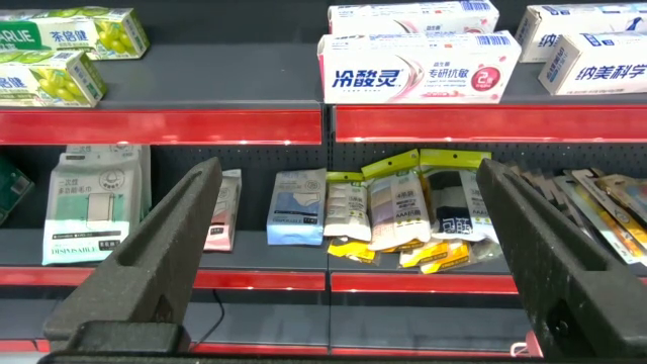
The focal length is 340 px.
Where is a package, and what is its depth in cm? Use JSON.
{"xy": [48, 79], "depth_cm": 34.0}
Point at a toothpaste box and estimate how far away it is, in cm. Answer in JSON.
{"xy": [387, 69], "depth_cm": 32.2}
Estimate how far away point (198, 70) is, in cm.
41.4
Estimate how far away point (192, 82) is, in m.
0.394
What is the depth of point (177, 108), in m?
0.363
